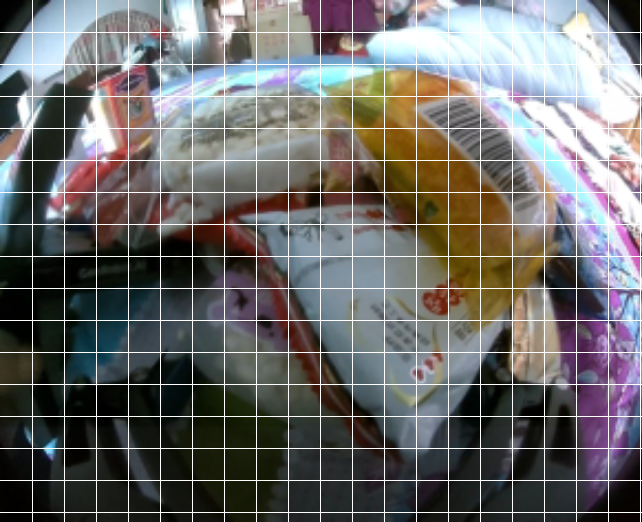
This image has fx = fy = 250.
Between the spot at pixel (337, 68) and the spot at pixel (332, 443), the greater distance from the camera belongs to the spot at pixel (337, 68).
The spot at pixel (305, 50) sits 1.16 meters from the camera.
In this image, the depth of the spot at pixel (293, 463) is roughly 0.07 meters.
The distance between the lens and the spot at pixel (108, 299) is 0.12 meters.
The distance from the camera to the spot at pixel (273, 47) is 1.16 meters.
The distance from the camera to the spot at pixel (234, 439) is 0.07 meters.
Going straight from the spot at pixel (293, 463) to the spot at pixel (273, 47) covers 1.83 meters.
